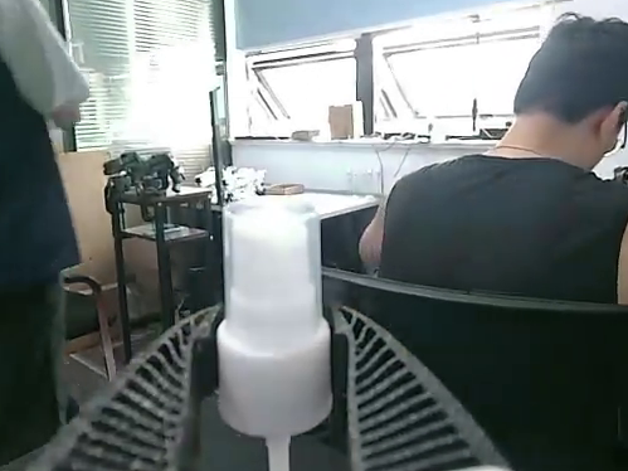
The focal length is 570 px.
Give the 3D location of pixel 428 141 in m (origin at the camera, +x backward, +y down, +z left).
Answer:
(-2.449, -0.402, -0.491)

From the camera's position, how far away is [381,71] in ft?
8.46

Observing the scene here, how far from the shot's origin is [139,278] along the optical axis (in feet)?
8.13

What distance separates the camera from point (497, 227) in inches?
30.77

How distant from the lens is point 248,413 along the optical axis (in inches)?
4.78

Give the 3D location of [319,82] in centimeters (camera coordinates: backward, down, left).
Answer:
(-278.8, -75.2, -2.5)

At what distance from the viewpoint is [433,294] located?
0.69 metres

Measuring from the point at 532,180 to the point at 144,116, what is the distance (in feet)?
8.04

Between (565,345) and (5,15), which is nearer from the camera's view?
(565,345)

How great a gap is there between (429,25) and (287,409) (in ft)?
8.17

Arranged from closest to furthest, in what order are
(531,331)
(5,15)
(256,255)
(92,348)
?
(256,255) → (531,331) → (5,15) → (92,348)

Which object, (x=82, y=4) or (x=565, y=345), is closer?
(x=565, y=345)

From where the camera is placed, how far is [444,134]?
2463 millimetres

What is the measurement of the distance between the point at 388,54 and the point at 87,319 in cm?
166.5

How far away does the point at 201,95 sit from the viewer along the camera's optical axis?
3068 mm

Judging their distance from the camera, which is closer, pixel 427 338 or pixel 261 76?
pixel 427 338

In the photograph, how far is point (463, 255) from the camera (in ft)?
2.63

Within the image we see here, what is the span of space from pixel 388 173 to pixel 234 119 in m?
1.01

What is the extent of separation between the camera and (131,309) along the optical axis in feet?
8.12

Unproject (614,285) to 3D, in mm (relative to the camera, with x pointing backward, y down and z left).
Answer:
(-719, 61, -371)

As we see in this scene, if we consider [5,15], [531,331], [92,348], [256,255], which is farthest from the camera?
[92,348]

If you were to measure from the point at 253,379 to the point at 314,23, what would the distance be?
2.78 metres

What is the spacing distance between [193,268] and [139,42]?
1268mm
